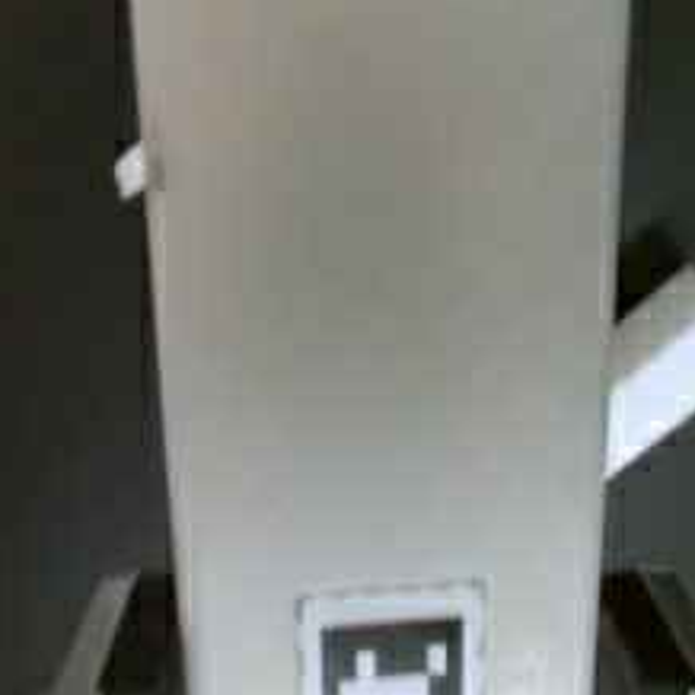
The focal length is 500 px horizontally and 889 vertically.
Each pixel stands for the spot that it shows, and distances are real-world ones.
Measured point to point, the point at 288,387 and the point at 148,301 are 20 centimeters apart.
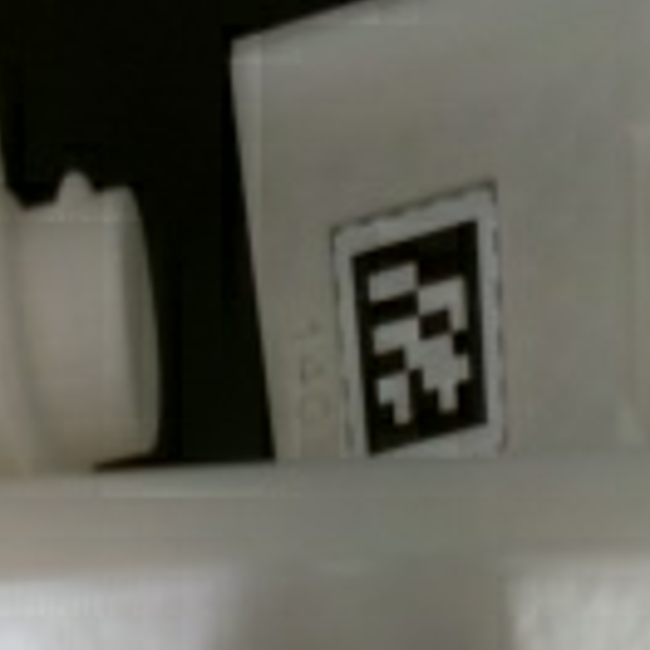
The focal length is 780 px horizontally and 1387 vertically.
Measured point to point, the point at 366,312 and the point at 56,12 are 6 centimeters apart.
